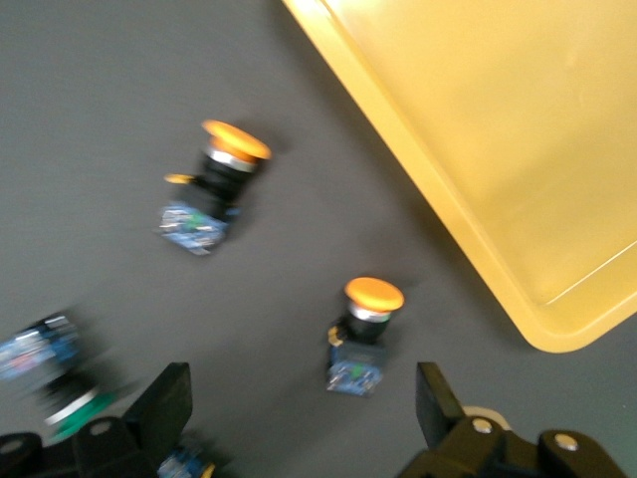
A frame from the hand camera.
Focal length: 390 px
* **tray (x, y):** [499, 119]
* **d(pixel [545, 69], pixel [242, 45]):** 19.6cm
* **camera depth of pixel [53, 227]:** 25.8cm
